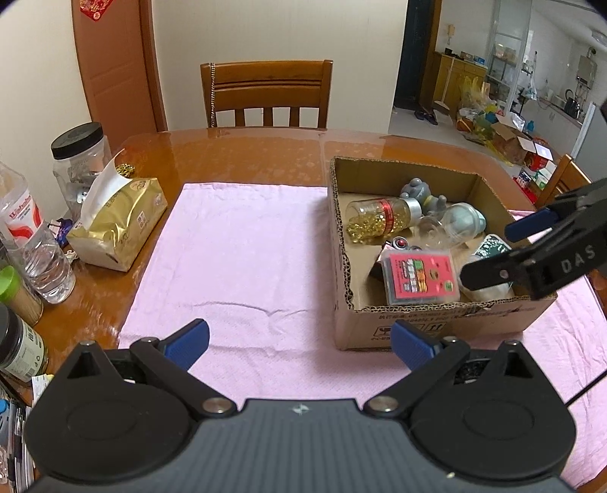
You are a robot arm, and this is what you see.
Question: Find the distance between the spot at <438, 119> and the camera.
A. 618.5 centimeters
B. 1285.0 centimeters
C. 143.3 centimeters
D. 297.7 centimeters
Answer: D

Question: At what distance from the camera does the spot at <74, 368> appear?
A. 3.9 centimeters
B. 6.3 centimeters
Answer: B

Question: Give an estimate of the distance between the spot at <241, 230> and the spot at <196, 304>.
A. 2.5 centimeters
B. 12.1 centimeters
C. 5.5 centimeters
D. 1.2 centimeters
Answer: B

Question: i need the depth for the spot at <241, 230>
A. 7.6 centimeters
B. 36.5 centimeters
C. 79.9 centimeters
D. 16.7 centimeters
Answer: B

